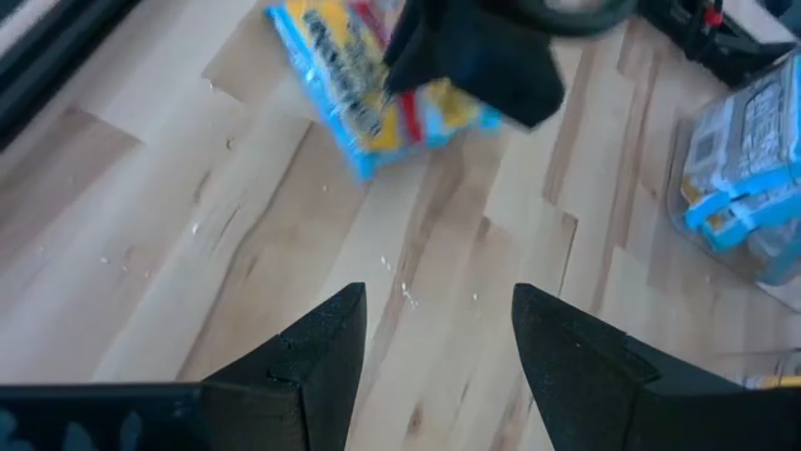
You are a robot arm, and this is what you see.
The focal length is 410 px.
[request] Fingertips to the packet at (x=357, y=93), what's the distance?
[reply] 19.9 centimetres
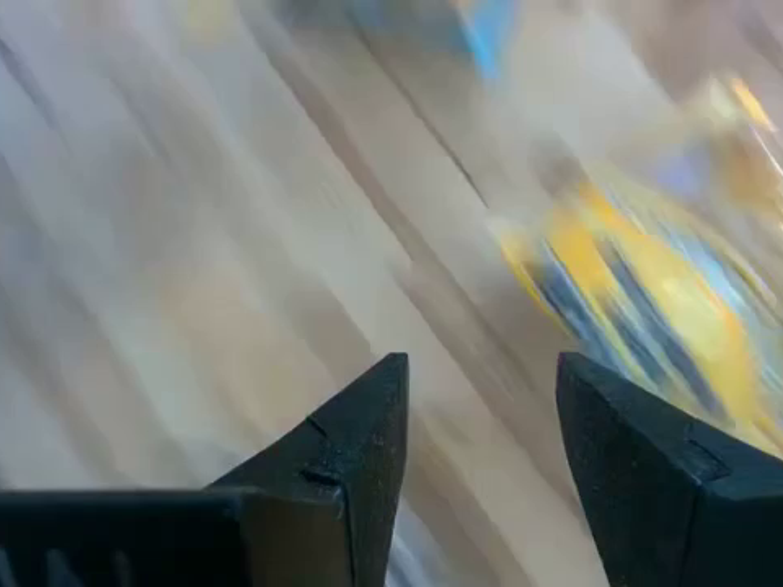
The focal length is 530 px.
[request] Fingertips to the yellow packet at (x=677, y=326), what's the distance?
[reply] 9.5 centimetres
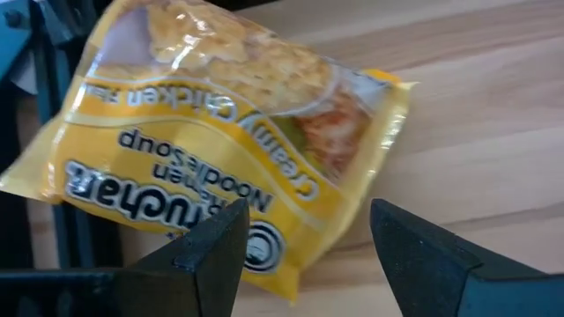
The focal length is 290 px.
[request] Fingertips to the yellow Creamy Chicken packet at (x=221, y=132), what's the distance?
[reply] 4.7 centimetres
